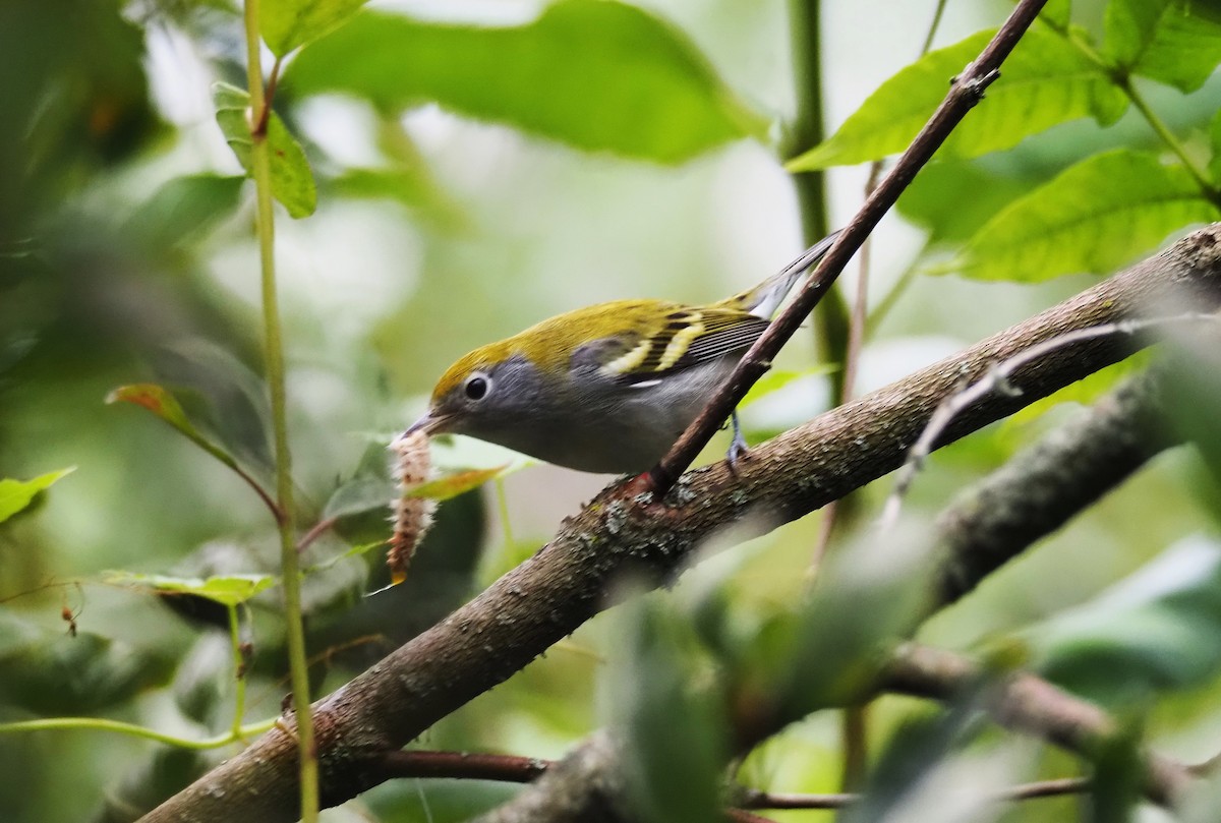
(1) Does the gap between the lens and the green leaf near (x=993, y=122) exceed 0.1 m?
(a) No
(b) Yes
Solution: (b)
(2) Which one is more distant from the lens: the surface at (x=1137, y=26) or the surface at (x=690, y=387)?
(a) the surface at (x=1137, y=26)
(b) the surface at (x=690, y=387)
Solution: (b)
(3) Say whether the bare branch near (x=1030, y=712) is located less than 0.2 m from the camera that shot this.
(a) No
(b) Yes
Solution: (a)
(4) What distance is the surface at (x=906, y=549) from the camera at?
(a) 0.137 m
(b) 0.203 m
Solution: (b)
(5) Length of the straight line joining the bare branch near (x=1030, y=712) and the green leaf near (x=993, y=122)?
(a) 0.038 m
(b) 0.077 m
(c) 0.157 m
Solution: (c)
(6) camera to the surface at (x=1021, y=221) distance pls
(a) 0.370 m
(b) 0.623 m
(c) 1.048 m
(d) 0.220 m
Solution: (a)
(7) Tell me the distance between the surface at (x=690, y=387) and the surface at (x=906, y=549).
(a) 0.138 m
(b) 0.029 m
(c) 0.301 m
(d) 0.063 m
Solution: (c)
